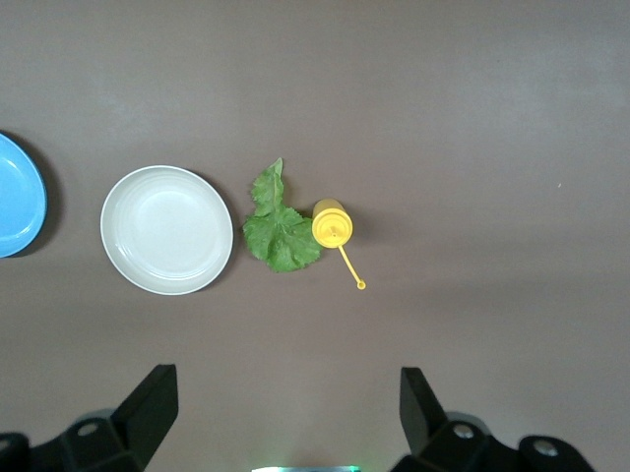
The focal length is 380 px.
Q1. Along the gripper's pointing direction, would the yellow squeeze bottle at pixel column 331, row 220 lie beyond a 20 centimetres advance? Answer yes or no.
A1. Yes

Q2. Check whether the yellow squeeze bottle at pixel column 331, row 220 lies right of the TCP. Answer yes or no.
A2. Yes

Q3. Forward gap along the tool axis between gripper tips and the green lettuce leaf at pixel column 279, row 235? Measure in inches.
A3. 16.5 inches

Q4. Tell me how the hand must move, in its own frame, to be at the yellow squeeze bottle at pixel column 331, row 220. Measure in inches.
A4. 1.2 inches right, 1.8 inches up, 11.2 inches forward

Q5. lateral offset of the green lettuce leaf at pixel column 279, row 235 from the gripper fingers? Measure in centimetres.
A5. 4.3 centimetres left

